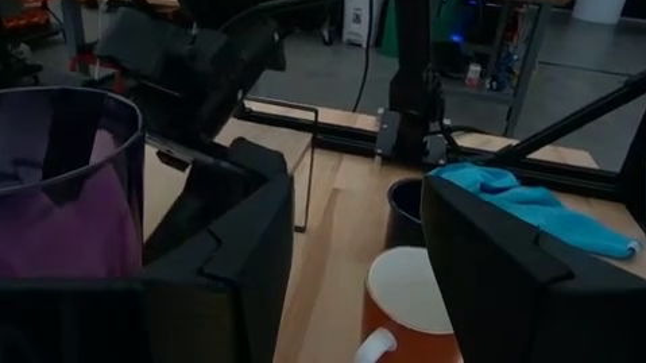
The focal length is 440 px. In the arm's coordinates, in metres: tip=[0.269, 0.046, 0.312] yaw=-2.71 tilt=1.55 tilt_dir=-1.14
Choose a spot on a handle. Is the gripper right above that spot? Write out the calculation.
Handle: at (379, 343)
Spot straight below the gripper: below the image
Gap right in the image ≈ 0.050 m
Gap up in the image ≈ 0.154 m
Image right, in the arm's axes = (cos(yaw), sin(yaw)) = (cos(-2.71), sin(-2.71)) = (-0.908, -0.418)
Image up, in the arm's axes = (-sin(yaw), cos(yaw)) = (0.418, -0.908)
Move = gap right × image right + gap up × image up = 0.050 × (-0.908, -0.418) + 0.154 × (0.418, -0.908) = (0.019, -0.161) m
Goal = tip + move = (0.269, 0.046) + (0.019, -0.161) = (0.288, -0.115) m
Distance to move = √(0.019² + (-0.161)²) = 0.162 m
Lined up (within 0.02 m)? 0.162 ≥ 0.02, so no
